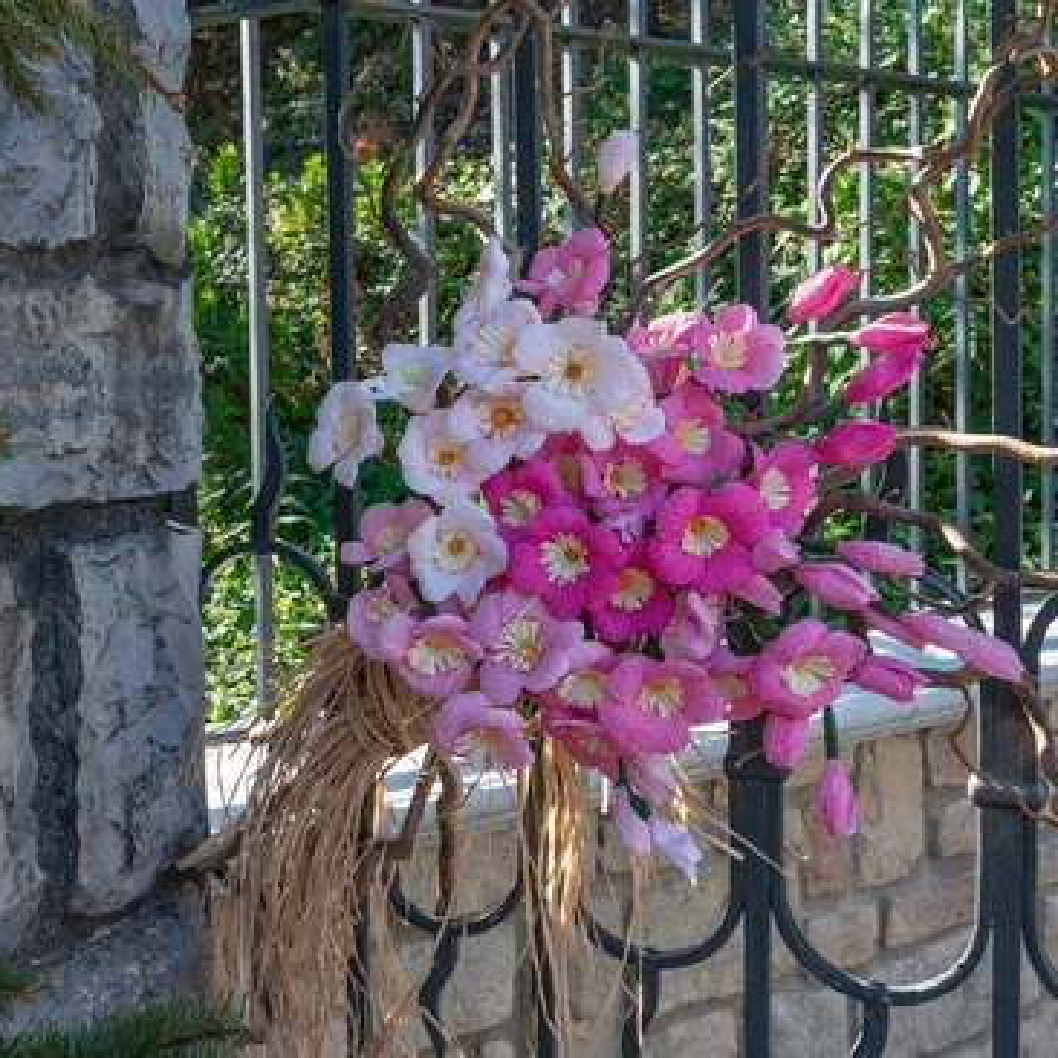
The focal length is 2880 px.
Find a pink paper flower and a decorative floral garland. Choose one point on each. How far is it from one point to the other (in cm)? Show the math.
Pink paper flower: pixel (805, 669), depth ≈ 231.5 cm
Decorative floral garland: pixel (622, 533), depth ≈ 233.3 cm
Gap in the image plane ≈ 18.1 cm
Depth gap = 233.3 - 231.5 = 1.8 cm
Total distance = √(gap in the image plane² + depth gap²) = √(18.1² + 1.8²) = 18.2 cm
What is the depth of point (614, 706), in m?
2.31
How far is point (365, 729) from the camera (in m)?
2.46
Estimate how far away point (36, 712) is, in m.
2.40
